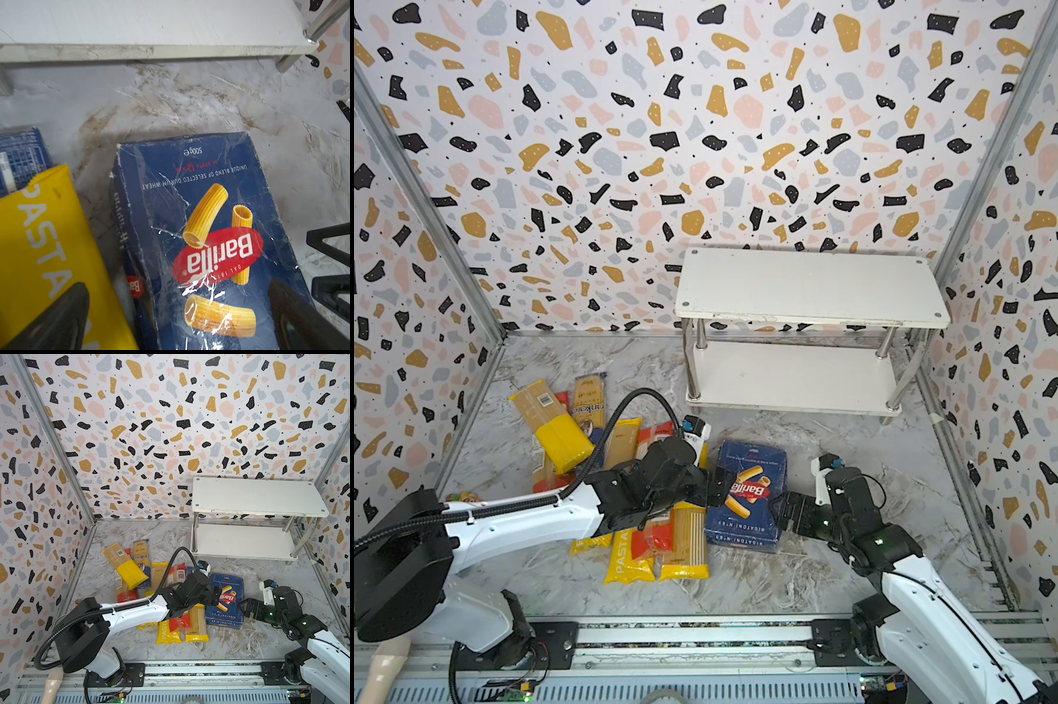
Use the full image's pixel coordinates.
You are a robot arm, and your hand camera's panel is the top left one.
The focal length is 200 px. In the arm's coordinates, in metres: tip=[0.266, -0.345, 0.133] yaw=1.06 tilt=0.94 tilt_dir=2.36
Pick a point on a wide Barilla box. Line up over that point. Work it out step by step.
Wide Barilla box: pixel (206, 226)
Going straight down, the gripper lands at: (150, 290)
Gap right in the picture: about 0.046 m
Gap up in the picture: about 0.044 m
Picture right, in the arm's axes = (cos(yaw), sin(yaw)) = (cos(1.06), sin(1.06)) = (0.489, 0.872)
Picture up, in the arm's axes = (-sin(yaw), cos(yaw)) = (-0.872, 0.489)
Move = gap right * picture right + gap up * picture up = 0.046 * (0.489, 0.872) + 0.044 * (-0.872, 0.489) = (-0.016, 0.062) m
New position = tip + move = (0.266, -0.345) + (-0.016, 0.062) = (0.250, -0.283) m
Length of the move = sqrt((-0.016)^2 + 0.062^2) = 0.064 m
Lined up before moving (within 0.02 m)? 0.064 >= 0.02, so no
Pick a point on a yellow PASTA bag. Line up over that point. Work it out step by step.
Yellow PASTA bag: pixel (24, 254)
Going straight down, the gripper lands at: (150, 290)
Gap right in the picture: about -0.081 m
Gap up in the picture: about 0.021 m
Picture right, in the arm's axes = (cos(yaw), sin(yaw)) = (cos(1.06), sin(1.06)) = (0.489, 0.872)
Picture up, in the arm's axes = (-sin(yaw), cos(yaw)) = (-0.872, 0.489)
Move = gap right * picture right + gap up * picture up = -0.081 * (0.489, 0.872) + 0.021 * (-0.872, 0.489) = (-0.058, -0.060) m
New position = tip + move = (0.266, -0.345) + (-0.058, -0.060) = (0.208, -0.405) m
Length of the move = sqrt((-0.058)^2 + (-0.060)^2) = 0.083 m
Lined up before moving (within 0.02 m)? 0.083 >= 0.02, so no
